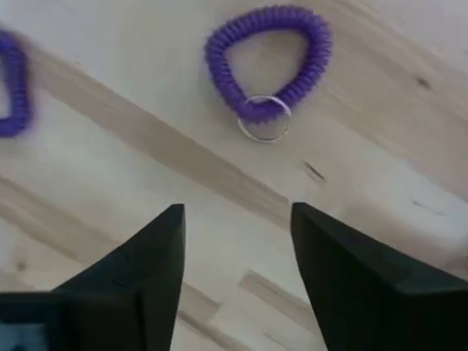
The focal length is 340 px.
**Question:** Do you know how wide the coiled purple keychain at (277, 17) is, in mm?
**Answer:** 49 millimeters

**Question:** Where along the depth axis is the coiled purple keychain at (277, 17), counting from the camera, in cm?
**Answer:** 14.0 centimeters

